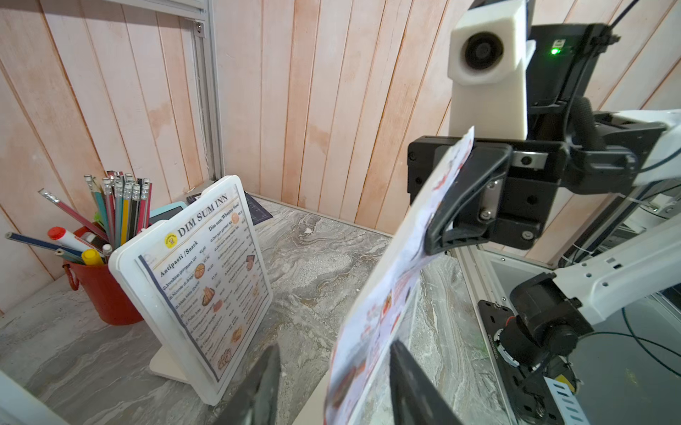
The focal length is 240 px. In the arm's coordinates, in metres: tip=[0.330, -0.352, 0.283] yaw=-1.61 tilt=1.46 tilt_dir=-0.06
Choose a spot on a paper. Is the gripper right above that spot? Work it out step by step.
Paper: at (372, 312)
Going straight down, the gripper lands at: (334, 352)
Error right in the picture ~ 0.012 m
Error up in the picture ~ 0.003 m
Picture right, in the arm's axes = (cos(yaw), sin(yaw)) = (cos(-1.61), sin(-1.61)) = (-0.039, -0.999)
Picture up, in the arm's axes = (-sin(yaw), cos(yaw)) = (0.999, -0.039)
Move = error right * picture right + error up * picture up = 0.012 * (-0.039, -0.999) + 0.003 * (0.999, -0.039) = (0.003, -0.012) m
Target = tip + move = (0.330, -0.352) + (0.003, -0.012) = (0.333, -0.364) m
Length of the move = sqrt(0.003**2 + (-0.012)**2) = 0.012 m
Lined up (within 0.02 m)? 0.012 < 0.02, so yes
